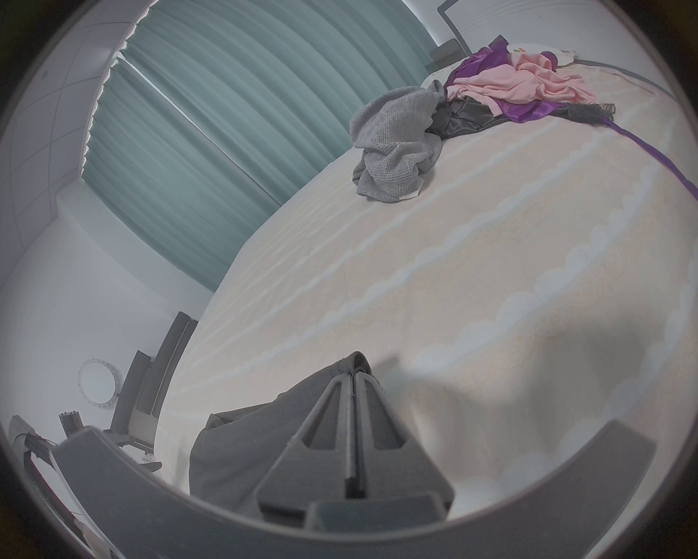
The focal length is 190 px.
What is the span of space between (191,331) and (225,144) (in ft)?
6.480

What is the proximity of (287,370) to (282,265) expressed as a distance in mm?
251

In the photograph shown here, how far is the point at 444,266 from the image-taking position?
13.5 cm

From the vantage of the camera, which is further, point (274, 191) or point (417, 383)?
point (274, 191)

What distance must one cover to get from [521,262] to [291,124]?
1.536 meters

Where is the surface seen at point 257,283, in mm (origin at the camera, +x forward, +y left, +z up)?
(432, 223, -8)

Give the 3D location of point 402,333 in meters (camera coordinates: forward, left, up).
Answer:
(0.126, -0.037, -0.038)

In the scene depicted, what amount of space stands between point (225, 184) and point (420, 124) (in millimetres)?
1690

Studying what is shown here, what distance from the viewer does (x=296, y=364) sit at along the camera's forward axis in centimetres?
17.7

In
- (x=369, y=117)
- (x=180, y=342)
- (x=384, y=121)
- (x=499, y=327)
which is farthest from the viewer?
(x=180, y=342)

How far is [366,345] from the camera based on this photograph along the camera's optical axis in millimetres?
140

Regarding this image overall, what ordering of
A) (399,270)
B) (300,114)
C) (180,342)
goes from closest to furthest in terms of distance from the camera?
(399,270)
(300,114)
(180,342)

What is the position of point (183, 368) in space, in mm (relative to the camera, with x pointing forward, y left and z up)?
(540, 638, -340)

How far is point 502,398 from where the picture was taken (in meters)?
0.066

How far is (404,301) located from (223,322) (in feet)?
1.666

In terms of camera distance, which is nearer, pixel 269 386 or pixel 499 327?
pixel 499 327

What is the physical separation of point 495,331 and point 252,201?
5.903 feet

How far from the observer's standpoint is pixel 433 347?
107 millimetres

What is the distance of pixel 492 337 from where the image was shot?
0.284 feet

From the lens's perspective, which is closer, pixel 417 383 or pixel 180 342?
pixel 417 383

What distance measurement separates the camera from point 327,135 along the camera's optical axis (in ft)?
3.726

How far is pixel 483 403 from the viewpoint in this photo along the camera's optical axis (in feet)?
0.233

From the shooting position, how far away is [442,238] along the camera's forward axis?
15.1cm
